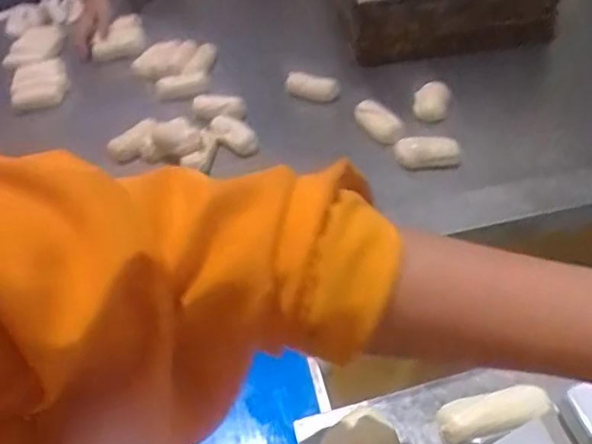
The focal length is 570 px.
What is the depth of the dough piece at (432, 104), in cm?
87.9
